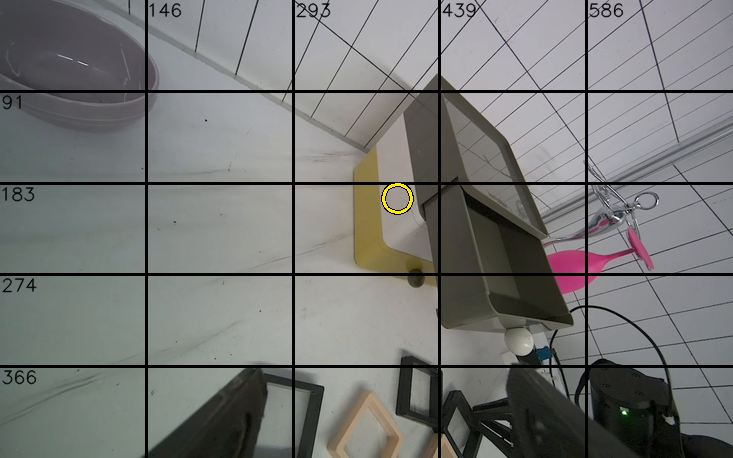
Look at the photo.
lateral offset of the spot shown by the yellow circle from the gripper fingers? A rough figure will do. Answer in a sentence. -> I need to move sideways to line up with the spot shown by the yellow circle, and the move is 0.03 m to the right.
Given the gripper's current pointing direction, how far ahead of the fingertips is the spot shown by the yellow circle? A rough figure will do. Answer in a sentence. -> The forward distance from the fingertips along the tool axis to the spot shown by the yellow circle is 0.27 m.
